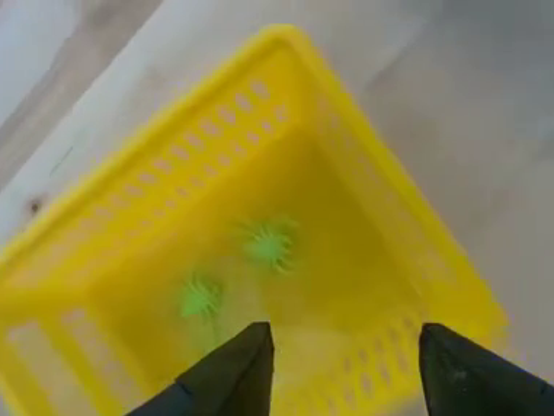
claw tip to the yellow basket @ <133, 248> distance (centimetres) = 13
